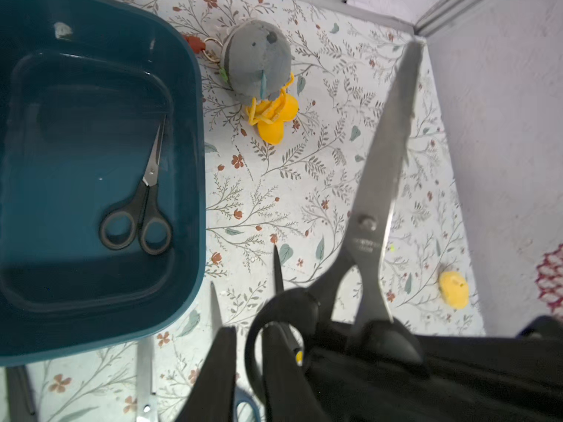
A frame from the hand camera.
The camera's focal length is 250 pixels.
[request] How far is the dark blue scissors at (140, 212) laterally from where the fingertips are in cm?
[reply] 11.4 to the left
[request] Measured only along the gripper's pointing direction, how far away from the fingertips is the dark blue scissors at (140, 212) in cm? Number only.
[reply] 14.6
